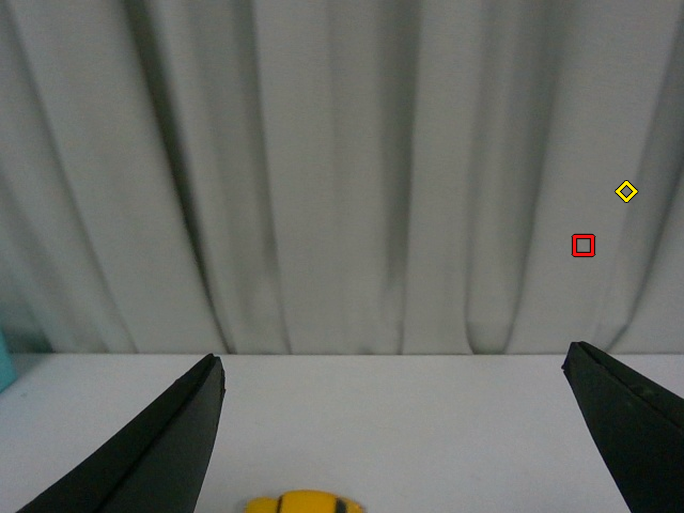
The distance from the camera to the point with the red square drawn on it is 44 centimetres.
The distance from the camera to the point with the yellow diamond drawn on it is 41 centimetres.
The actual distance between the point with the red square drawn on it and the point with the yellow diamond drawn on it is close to 7 centimetres.
